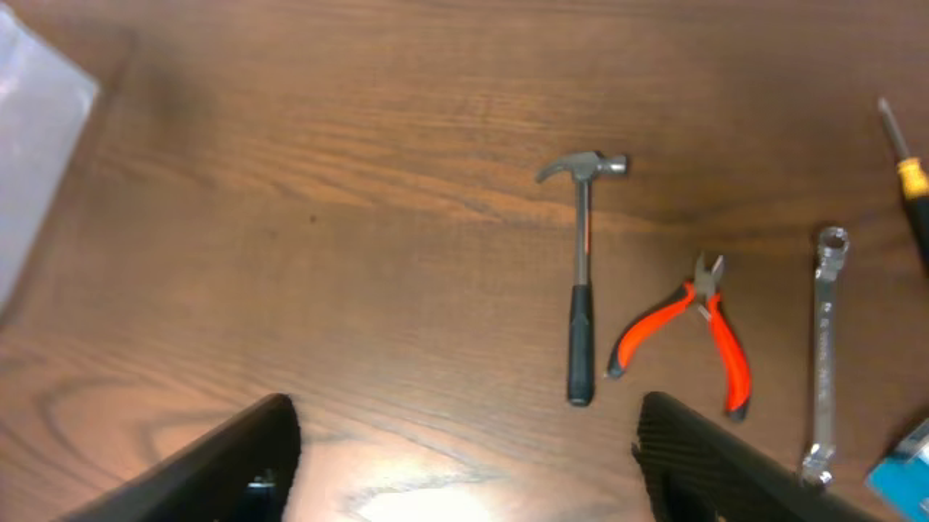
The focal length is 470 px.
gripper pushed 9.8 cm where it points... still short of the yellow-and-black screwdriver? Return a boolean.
true
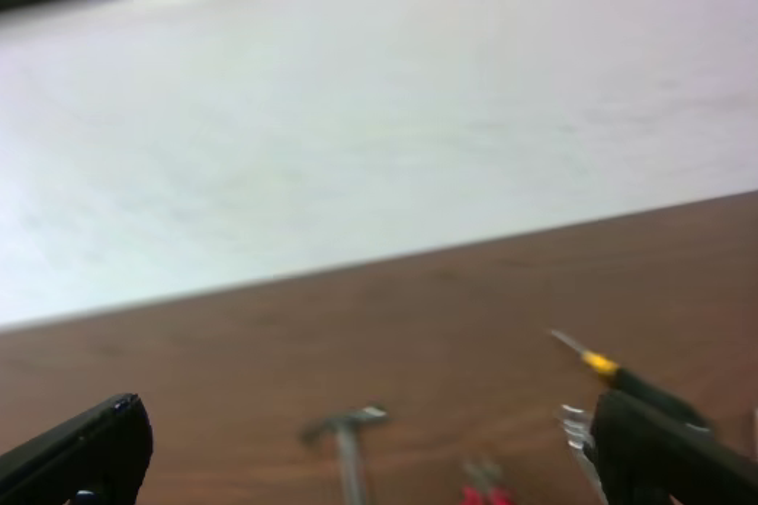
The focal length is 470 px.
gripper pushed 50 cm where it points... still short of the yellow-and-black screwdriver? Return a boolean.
false
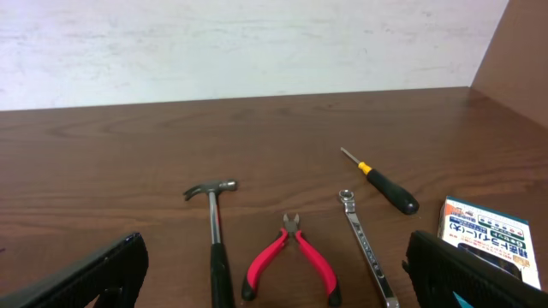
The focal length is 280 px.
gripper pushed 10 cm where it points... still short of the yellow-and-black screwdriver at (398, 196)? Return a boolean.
true
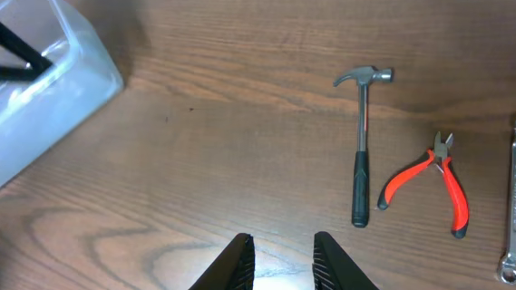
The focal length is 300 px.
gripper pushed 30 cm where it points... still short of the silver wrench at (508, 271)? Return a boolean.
false
